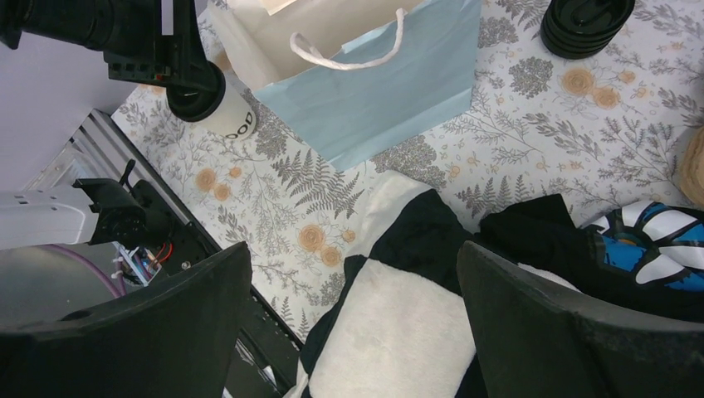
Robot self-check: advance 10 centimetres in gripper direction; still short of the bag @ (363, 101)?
Yes.
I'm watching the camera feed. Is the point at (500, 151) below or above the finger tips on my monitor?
Above.
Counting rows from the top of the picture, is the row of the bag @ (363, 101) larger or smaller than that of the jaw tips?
Smaller.
